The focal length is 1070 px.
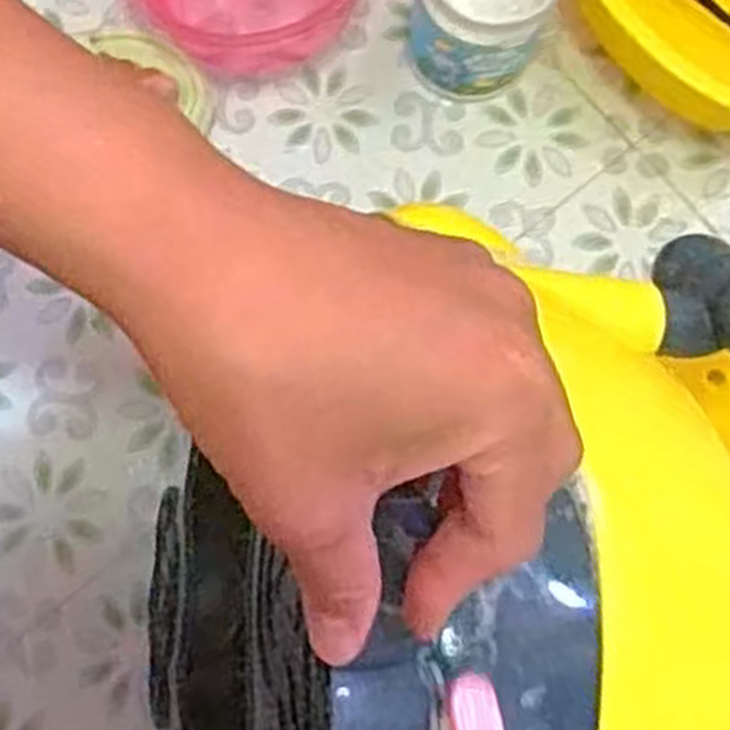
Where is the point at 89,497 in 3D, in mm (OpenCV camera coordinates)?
(-173, 80, 682)

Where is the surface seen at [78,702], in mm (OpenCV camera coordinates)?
(-172, 196, 667)

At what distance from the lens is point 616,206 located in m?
0.731

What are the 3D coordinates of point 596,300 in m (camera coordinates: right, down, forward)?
(0.096, -0.029, 0.463)

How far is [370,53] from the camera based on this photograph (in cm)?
73.3

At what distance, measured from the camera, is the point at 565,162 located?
0.734m

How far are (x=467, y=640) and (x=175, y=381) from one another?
0.439ft

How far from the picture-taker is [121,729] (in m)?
0.664

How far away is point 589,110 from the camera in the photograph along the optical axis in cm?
74.2

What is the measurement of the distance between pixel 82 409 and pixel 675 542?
395mm

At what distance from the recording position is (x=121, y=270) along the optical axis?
0.215 m

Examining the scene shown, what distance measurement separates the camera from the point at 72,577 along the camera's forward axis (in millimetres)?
675

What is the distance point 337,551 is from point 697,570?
0.728ft

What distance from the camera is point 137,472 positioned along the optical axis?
2.245 ft

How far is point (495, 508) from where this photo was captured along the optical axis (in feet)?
0.821

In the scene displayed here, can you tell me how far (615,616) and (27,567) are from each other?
386 mm

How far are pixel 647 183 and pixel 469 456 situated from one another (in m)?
0.548
